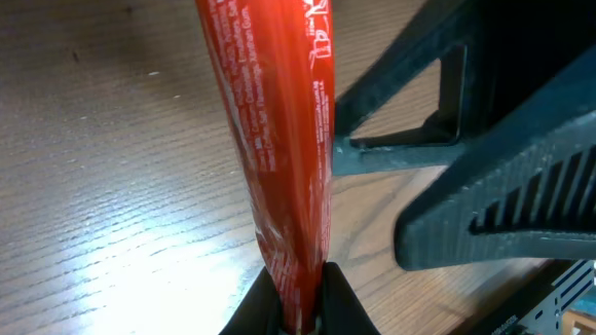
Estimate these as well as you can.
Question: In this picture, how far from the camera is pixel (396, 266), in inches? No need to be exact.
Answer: Approximately 12 in.

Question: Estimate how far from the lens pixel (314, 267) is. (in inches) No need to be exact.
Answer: Approximately 3 in.

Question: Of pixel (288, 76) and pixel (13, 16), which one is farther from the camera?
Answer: Pixel (13, 16).

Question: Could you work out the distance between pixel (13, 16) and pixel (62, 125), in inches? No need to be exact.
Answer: Approximately 2 in.

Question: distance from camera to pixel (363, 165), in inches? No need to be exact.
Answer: Approximately 4 in.

